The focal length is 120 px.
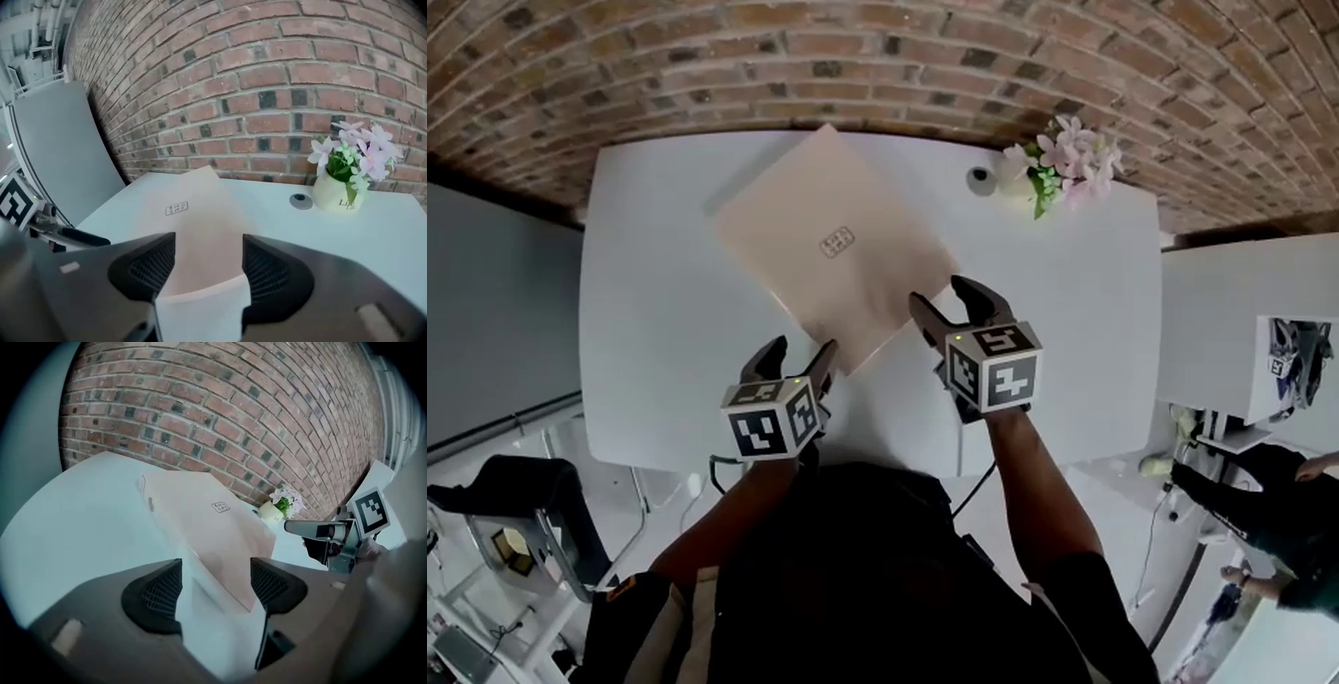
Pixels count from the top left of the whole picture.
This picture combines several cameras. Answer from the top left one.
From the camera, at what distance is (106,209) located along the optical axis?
381mm

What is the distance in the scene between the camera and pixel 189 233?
171 millimetres

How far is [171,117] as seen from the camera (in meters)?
0.388

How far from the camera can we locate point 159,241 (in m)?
0.072

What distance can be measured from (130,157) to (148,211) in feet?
1.995

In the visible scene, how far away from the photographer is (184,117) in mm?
370

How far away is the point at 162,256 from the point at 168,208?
6.99 inches

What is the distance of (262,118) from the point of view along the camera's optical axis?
279 millimetres

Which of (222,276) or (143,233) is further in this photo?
(143,233)

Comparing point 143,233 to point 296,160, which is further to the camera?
point 296,160

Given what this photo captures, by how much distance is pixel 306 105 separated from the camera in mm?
216

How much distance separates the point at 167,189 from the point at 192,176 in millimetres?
83

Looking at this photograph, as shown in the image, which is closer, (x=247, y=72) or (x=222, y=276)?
(x=222, y=276)

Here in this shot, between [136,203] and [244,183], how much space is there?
1.282 feet

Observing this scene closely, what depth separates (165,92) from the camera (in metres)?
0.345

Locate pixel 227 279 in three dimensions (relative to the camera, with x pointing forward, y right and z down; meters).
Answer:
(0.104, 0.018, 0.124)

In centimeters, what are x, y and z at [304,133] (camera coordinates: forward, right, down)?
(24.8, 22.5, -9.7)
